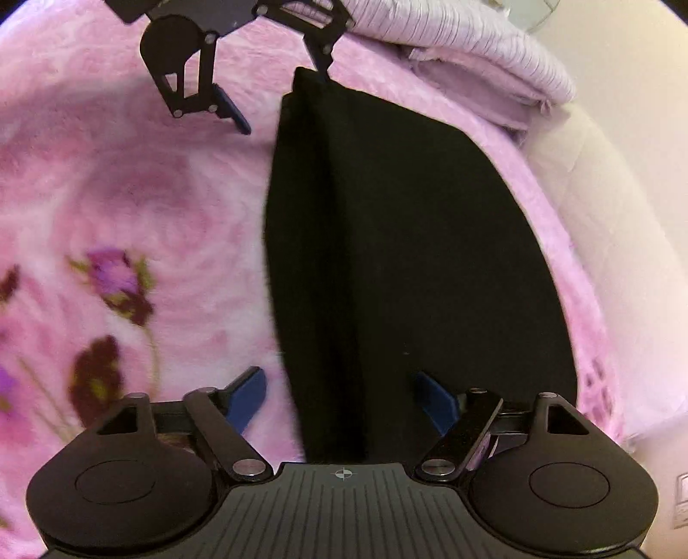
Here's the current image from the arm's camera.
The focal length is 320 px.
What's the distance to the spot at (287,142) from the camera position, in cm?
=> 27.1
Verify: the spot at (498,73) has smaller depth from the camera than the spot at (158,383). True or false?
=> false
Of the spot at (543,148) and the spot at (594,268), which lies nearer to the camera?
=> spot at (594,268)
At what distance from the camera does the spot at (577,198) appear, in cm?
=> 58.4
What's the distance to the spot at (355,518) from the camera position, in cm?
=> 4.3
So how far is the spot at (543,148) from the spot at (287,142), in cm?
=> 78.8
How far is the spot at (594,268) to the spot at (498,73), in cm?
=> 52.7
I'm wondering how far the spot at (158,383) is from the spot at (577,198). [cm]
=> 86.5
